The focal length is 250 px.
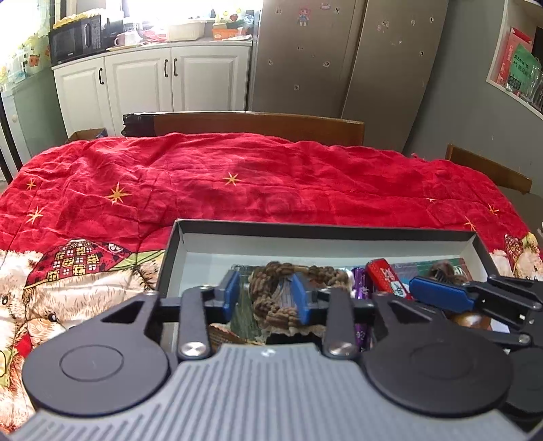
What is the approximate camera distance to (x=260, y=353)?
5.9 centimetres

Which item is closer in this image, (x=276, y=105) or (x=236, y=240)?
(x=236, y=240)

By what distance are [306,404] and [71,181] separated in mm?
333

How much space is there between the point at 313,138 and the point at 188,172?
0.855 ft

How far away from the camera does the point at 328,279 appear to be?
173 millimetres

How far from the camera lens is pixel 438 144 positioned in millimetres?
1093

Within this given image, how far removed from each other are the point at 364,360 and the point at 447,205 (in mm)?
352

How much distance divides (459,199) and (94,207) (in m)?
0.513

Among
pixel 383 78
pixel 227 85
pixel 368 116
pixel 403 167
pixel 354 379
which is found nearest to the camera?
pixel 354 379

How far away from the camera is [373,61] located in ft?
3.108

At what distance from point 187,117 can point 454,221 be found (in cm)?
47.2

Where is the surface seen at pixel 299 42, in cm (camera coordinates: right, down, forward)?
(12.9, -74.1, 88.9)

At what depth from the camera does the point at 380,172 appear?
33.5 centimetres

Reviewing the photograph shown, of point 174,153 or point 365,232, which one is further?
point 174,153

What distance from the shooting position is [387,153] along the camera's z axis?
1.238 feet

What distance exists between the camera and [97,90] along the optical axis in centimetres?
118.4

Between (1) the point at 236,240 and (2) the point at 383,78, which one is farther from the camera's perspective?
(2) the point at 383,78

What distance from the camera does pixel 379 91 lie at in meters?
1.054

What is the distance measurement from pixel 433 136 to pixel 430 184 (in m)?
1.080

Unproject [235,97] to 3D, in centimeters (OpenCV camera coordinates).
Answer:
(-20.3, -70.7, 138.6)

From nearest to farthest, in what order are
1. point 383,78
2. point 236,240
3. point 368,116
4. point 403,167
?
1. point 236,240
2. point 403,167
3. point 383,78
4. point 368,116

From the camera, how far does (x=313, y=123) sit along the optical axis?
17.39 inches

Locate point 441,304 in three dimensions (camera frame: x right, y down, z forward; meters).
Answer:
(0.124, 0.064, 0.143)
